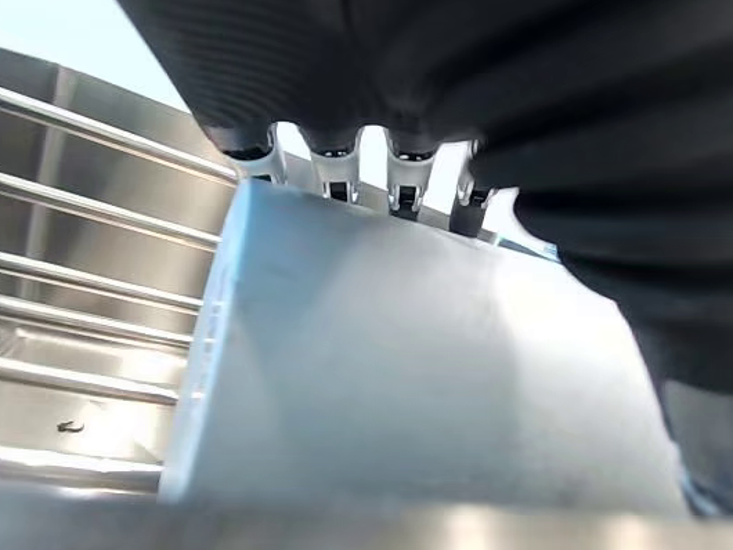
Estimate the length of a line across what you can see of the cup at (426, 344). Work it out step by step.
Actual size ≈ 5.9 cm
Endpoints: (421, 496), (430, 228)
Apparent size = √((430 - 421)² + (496 - 228)²) = 268 px
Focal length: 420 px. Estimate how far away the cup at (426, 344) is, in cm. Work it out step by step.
Distance = focal length · actual size / apparent size = 420 · 5.9 / 268 = 9.2 cm
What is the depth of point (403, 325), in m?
0.089
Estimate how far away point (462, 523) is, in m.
0.071
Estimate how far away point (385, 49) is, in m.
0.067
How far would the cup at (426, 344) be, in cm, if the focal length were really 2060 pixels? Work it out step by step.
Distance = focal length · actual size / apparent size = 2060 · 5.9 / 268 = 45.4 cm
